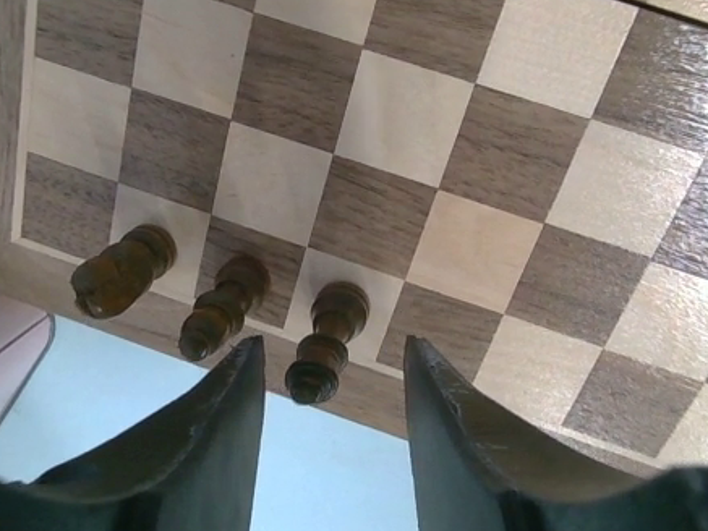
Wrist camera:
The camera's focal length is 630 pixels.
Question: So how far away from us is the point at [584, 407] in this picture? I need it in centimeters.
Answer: 19.3

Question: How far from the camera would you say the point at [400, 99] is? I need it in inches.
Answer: 6.6

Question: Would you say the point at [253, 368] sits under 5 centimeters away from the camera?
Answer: Nope

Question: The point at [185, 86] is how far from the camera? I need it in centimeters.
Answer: 17.5

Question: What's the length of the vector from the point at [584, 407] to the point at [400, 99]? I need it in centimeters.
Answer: 10.7

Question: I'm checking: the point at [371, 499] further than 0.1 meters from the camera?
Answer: Yep

